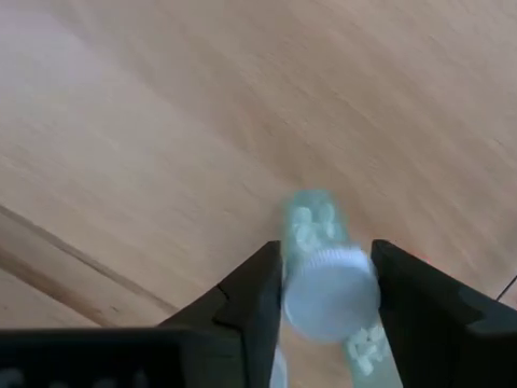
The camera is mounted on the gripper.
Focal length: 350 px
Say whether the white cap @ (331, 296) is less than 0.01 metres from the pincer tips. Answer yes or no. no
